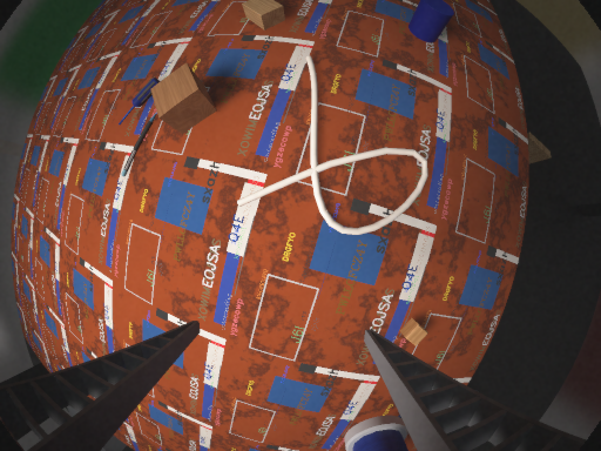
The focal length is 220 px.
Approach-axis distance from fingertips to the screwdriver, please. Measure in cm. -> 9.4
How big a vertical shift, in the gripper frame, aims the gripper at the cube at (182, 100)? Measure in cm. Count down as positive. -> -17.7
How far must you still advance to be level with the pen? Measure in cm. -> 10.3
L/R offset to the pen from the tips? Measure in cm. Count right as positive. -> -19.2
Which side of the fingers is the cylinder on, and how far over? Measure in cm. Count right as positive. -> 17.4
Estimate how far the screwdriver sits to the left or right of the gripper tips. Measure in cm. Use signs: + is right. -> -19.5
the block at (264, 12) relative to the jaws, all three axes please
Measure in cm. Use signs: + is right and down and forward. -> [-3.3, -32.1, 7.3]
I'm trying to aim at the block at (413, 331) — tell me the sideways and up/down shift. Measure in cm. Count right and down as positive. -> [12.5, 4.8]
